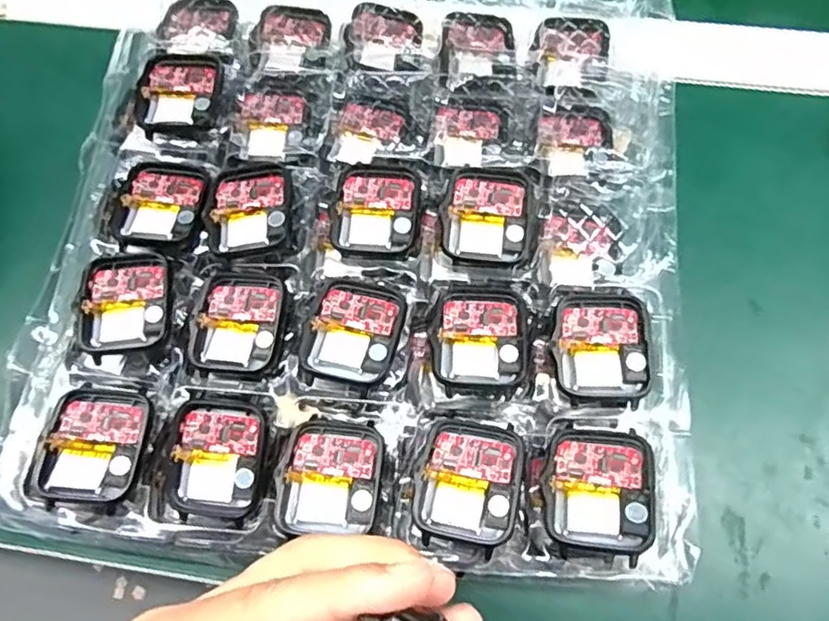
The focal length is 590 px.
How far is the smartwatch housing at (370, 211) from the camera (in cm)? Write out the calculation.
Edge pixels: (332, 214), (419, 214)
Physical size ≈ 3.9 cm
Size in the image = 419 − 332 = 87 px
Distance from the camera = focal length × physical size ÷ size in the image = 590 × 3.9 ÷ 87 = 26.4 cm
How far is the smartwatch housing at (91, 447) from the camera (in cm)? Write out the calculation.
Edge pixels: (42, 446), (143, 446)
Physical size ≈ 3.9 cm
Size in the image = 143 − 42 = 101 px
Distance from the camera = focal length × physical size ÷ size in the image = 590 × 3.9 ÷ 101 = 22.8 cm
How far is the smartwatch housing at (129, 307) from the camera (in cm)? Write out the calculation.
Edge pixels: (124, 257), (124, 354)
Physical size ≈ 4.1 cm
Size in the image = 354 − 257 = 97 px
Distance from the camera = focal length × physical size ÷ size in the image = 590 × 4.1 ÷ 97 = 24.9 cm
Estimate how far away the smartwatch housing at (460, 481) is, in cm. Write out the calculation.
Edge pixels: (485, 425), (485, 558)
Physical size ≈ 4.9 cm
Size in the image = 558 − 425 = 133 px
Distance from the camera = focal length × physical size ÷ size in the image = 590 × 4.9 ÷ 133 = 21.7 cm
